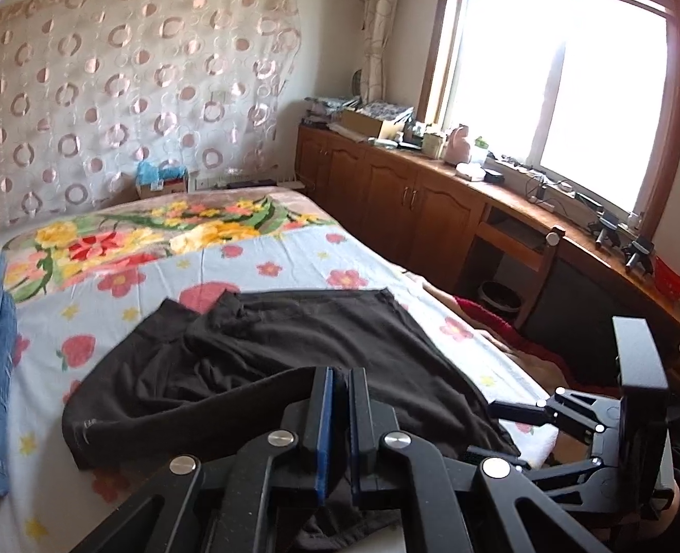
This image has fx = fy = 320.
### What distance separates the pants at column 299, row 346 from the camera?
By my estimate, the pants at column 299, row 346 are 11.5 inches from the camera.

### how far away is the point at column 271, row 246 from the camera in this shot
The distance between the lens and the point at column 271, row 246 is 17.6 inches.

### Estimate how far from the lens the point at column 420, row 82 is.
The point at column 420, row 82 is at a depth of 63.7 inches.

